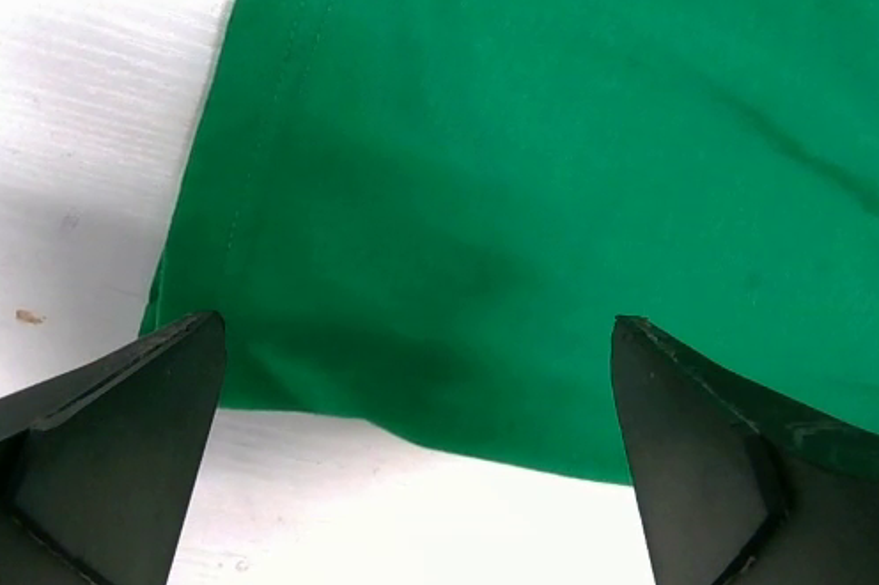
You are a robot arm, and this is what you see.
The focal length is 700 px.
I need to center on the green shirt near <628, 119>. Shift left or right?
Right.
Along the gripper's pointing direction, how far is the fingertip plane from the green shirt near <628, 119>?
Approx. 6.5 centimeters.
